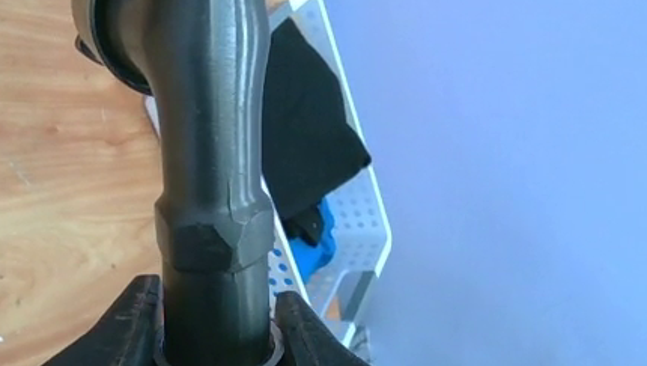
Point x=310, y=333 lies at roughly 0.110 m from the camera.
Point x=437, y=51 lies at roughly 0.803 m from the camera.
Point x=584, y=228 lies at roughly 0.757 m from the camera.
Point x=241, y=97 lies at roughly 0.095 m from the camera.
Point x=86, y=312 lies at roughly 0.426 m from the camera.
